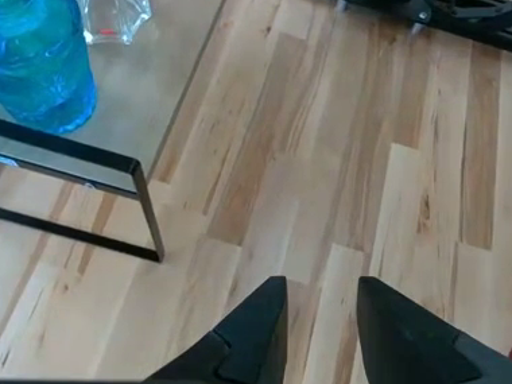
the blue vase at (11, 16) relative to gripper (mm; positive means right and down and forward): (-155, -78, 151)
